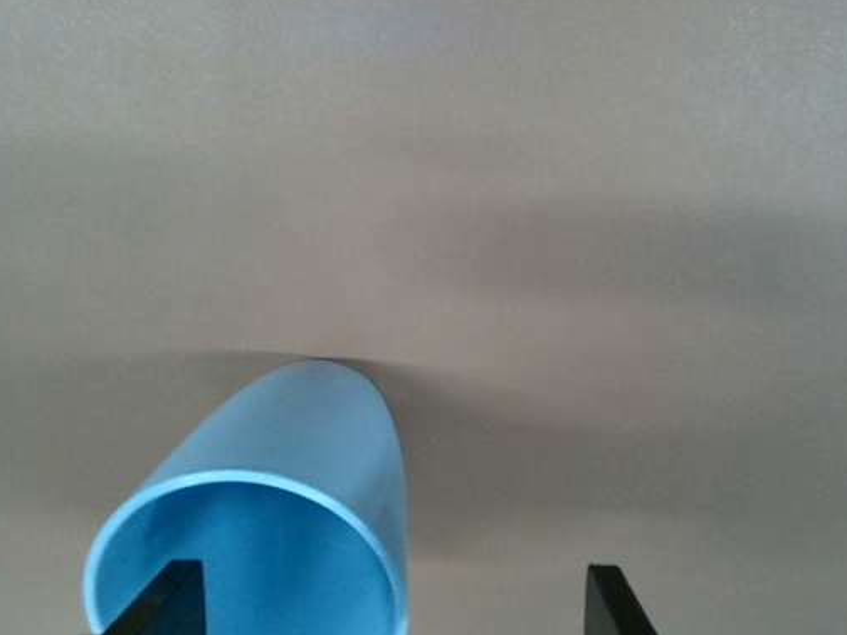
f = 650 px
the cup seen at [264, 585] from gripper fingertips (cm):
7
